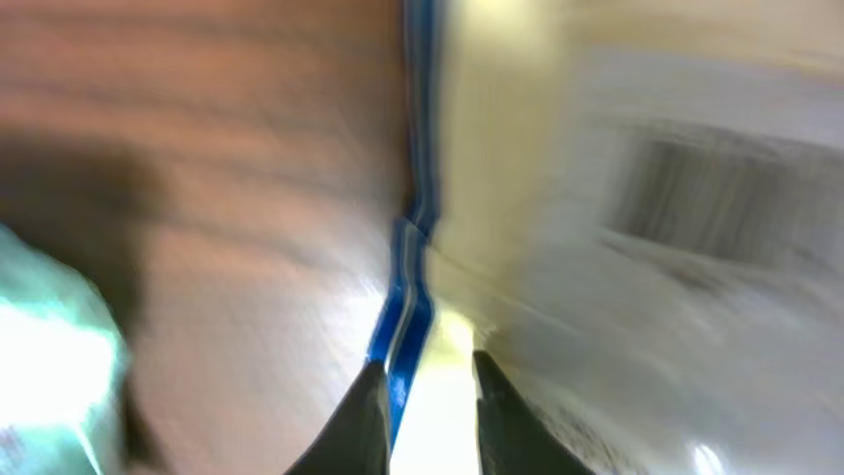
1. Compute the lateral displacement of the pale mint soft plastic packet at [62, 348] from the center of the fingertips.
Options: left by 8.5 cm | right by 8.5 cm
left by 8.5 cm
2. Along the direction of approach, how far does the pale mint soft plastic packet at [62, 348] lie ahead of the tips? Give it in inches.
0.3 in
